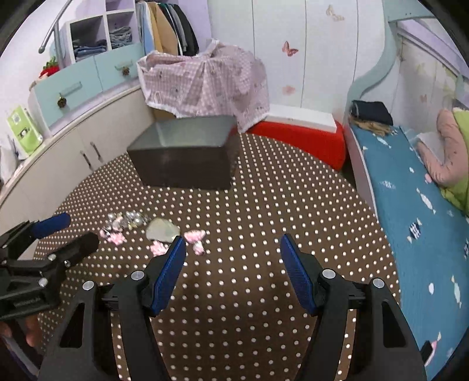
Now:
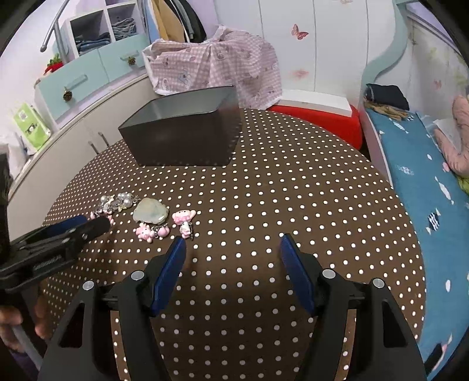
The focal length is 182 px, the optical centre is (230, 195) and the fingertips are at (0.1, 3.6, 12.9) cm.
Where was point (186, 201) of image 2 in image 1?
[195, 222]
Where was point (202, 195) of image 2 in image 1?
[209, 216]
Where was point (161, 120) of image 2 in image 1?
[168, 148]
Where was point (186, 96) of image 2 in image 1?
[190, 123]
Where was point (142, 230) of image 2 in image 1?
[158, 248]
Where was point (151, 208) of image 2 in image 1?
[163, 228]
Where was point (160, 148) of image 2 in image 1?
[168, 172]
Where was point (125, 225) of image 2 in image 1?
[137, 243]
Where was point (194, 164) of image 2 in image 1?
[198, 187]
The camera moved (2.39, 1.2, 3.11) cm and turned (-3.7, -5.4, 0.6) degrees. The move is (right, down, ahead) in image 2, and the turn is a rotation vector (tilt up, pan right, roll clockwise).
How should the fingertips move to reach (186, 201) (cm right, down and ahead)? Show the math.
Match in image 1: (195, 222)
Lens distortion: small
Corrected for the turn = (195, 222) rotated by (3.7, 5.4, -0.6) degrees = (213, 210)
Shift in x = 213 - 186 = 27 px
Pixels from centre = 213 - 230 = -17 px
Depth = (focal length * move right - pixels from centre * move ahead) / shift = (182 * 2.39 - (-17) * 3.11) / 27 = (434.98 - (-52.87)) / 27 = 487.85 / 27 = 18.1 cm
Right of the camera ~ -4.5 cm
Down from the camera ~ 0.7 cm
From the fingertips = (right, down, depth) - fingertips = (-4.5, 0.7, 18.1) - (0.1, 3.6, 12.9) = (-4.6, -2.9, 5.2) cm
Between the fingers? no
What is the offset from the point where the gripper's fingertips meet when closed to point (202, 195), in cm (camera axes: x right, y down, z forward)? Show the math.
Match in image 1: (209, 216)
Lens distortion: small
Corrected for the turn = (209, 216) rotated by (3.7, 5.4, -0.6) degrees = (226, 204)
Shift in x = 226 - 202 = 24 px
Pixels from centre = 226 - 230 = -4 px
Depth = (focal length * move right - pixels from centre * move ahead) / shift = (182 * 2.39 - (-4) * 3.11) / 24 = (434.98 - (-12.44)) / 24 = 447.42 / 24 = 18.6 cm
Right of the camera = (x - centre x) * depth / focal length = (202 - 230) * 18.6 / 182 = -2.9 cm
Down from the camera = (y - centre y) * depth / focal length = (195 - 195) * 18.6 / 182 = 0.0 cm
From the fingertips = (right, down, depth) - fingertips = (-2.9, 0.0, 18.6) - (0.1, 3.6, 12.9) = (-3.0, -3.6, 5.7) cm
Between the fingers? no
